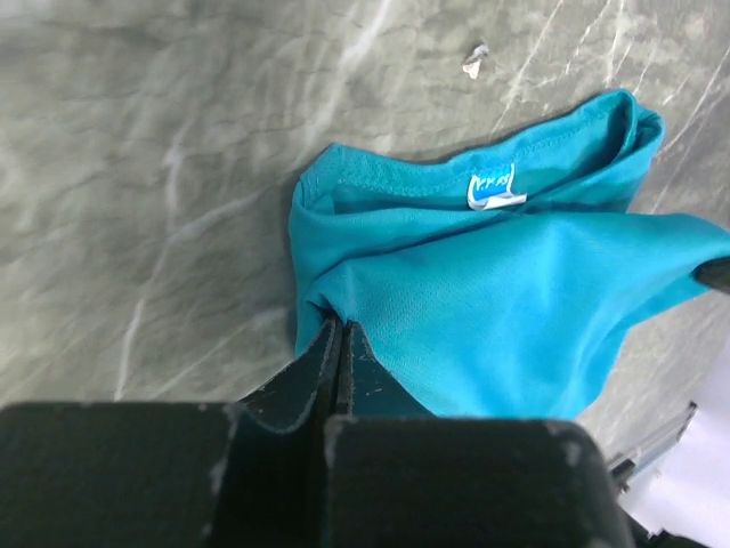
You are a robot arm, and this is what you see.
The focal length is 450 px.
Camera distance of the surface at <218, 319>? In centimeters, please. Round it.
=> 15 centimeters
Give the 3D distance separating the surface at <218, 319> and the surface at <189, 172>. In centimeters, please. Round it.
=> 5 centimeters
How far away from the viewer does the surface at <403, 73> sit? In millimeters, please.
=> 150 millimeters
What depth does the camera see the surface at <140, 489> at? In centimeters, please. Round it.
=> 3 centimeters
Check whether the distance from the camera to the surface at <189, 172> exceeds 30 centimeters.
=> no
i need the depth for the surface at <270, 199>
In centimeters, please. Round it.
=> 14 centimeters
